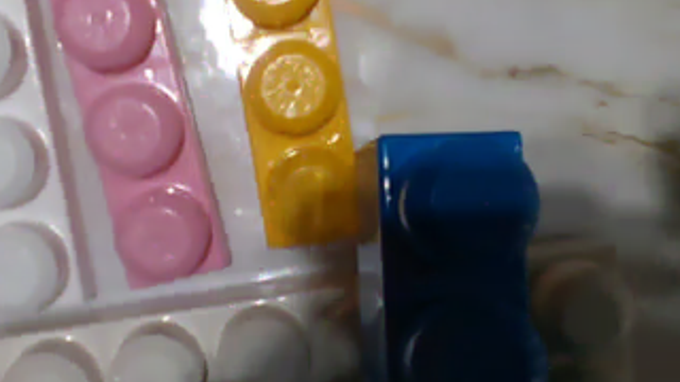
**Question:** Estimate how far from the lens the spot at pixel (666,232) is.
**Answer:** Somewhere near 32.3cm.

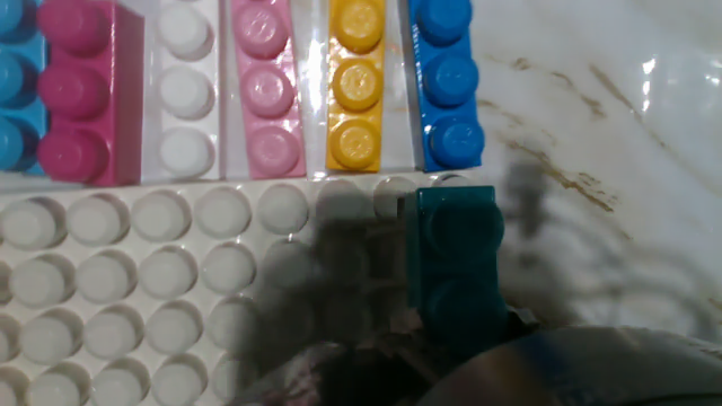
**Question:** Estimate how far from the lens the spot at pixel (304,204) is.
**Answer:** Somewhere near 27.9cm.

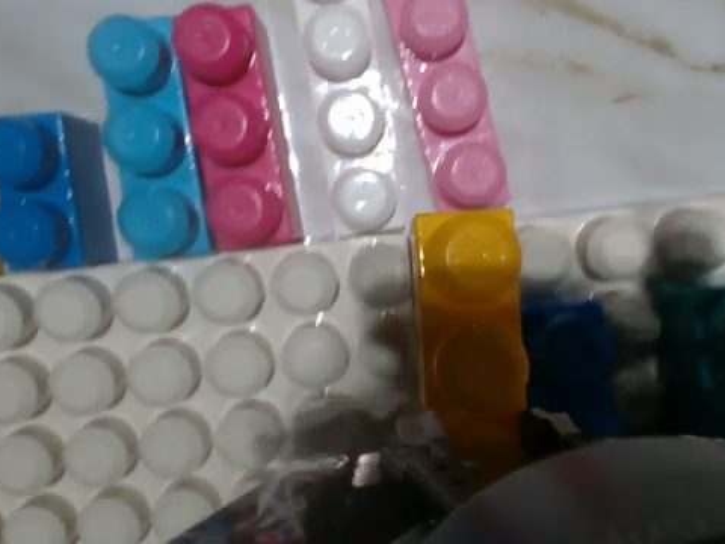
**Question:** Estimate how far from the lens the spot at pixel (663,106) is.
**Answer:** Somewhere near 30.2cm.

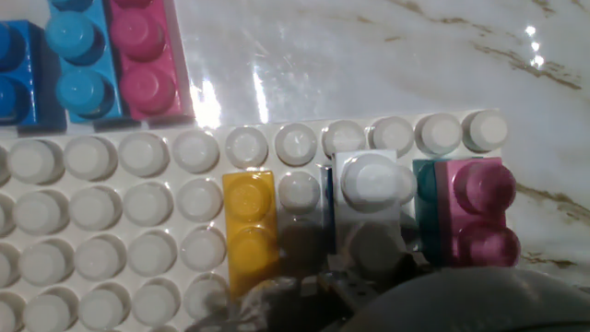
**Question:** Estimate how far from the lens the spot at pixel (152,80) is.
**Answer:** Somewhere near 23.7cm.

